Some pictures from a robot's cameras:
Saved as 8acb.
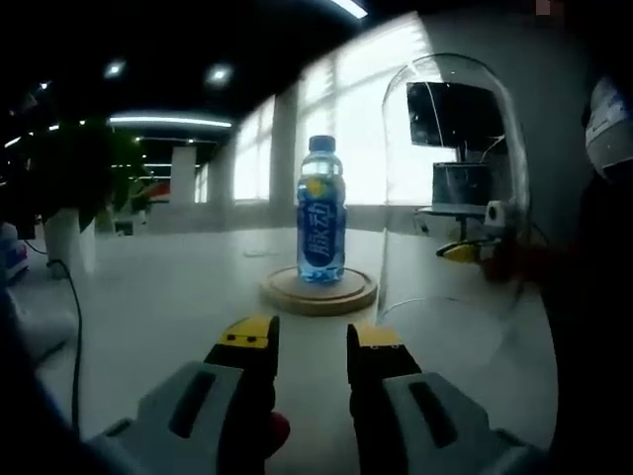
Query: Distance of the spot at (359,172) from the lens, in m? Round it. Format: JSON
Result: {"answer_m": 1.71}
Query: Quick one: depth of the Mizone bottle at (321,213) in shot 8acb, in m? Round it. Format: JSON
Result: {"answer_m": 0.28}
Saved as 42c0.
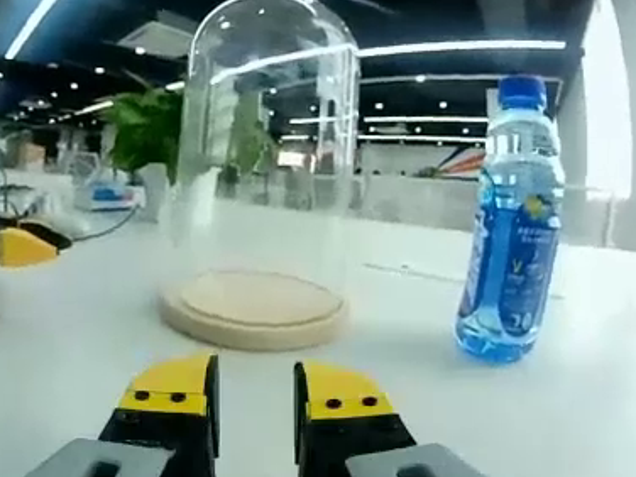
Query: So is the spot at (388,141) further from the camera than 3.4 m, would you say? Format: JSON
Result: {"answer": true}
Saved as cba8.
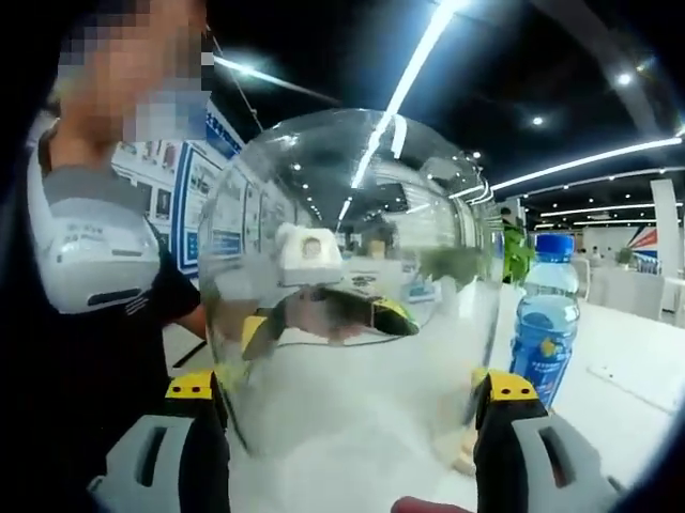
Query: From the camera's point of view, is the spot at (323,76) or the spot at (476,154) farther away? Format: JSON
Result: {"answer": "spot at (476,154)"}
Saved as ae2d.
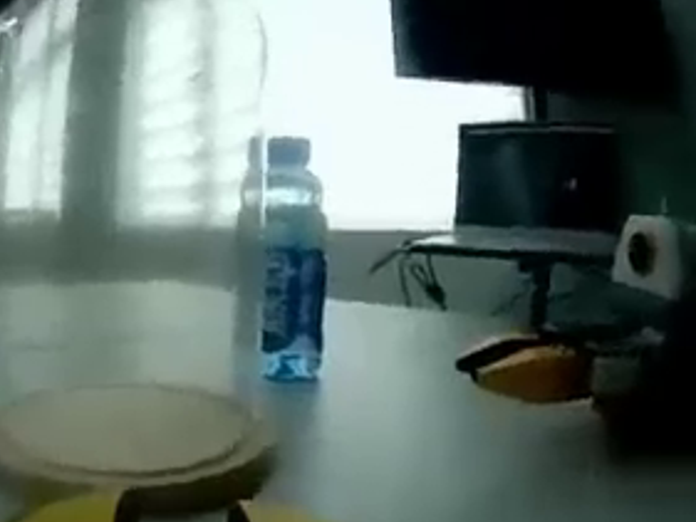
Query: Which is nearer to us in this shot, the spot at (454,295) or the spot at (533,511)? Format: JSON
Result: {"answer": "spot at (533,511)"}
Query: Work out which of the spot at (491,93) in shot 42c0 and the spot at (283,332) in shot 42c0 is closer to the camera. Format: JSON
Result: {"answer": "spot at (283,332) in shot 42c0"}
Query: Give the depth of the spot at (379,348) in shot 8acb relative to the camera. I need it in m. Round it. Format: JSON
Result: {"answer_m": 0.08}
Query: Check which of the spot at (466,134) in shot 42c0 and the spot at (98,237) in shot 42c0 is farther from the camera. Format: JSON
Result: {"answer": "spot at (466,134) in shot 42c0"}
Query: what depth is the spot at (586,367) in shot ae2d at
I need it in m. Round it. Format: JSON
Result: {"answer_m": 0.27}
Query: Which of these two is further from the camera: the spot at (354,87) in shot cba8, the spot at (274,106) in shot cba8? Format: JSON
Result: {"answer": "spot at (274,106) in shot cba8"}
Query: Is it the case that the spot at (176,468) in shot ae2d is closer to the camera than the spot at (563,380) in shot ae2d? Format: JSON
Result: {"answer": true}
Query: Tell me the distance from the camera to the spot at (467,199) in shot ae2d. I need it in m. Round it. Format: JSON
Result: {"answer_m": 1.16}
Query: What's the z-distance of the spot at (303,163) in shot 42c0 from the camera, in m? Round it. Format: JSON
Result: {"answer_m": 0.28}
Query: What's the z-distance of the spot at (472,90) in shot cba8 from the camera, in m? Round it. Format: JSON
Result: {"answer_m": 1.77}
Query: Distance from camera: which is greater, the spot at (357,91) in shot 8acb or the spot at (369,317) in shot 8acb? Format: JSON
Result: {"answer": "spot at (357,91) in shot 8acb"}
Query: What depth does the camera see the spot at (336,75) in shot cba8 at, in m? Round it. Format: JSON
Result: {"answer_m": 1.88}
